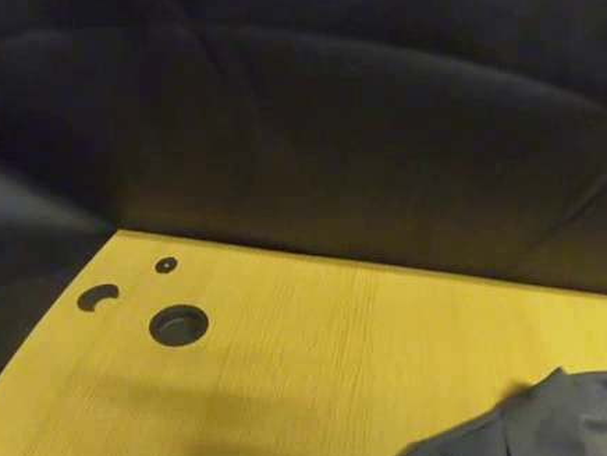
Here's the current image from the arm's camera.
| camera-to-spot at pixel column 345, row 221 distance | 16.0 in |
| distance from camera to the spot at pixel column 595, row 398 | 11.6 in |
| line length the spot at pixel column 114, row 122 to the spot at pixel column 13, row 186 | 6.7 in |
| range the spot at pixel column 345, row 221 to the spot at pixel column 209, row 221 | 5.5 in |
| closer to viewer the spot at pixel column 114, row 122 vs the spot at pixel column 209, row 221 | The spot at pixel column 114, row 122 |
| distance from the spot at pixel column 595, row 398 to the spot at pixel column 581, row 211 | 7.4 in |
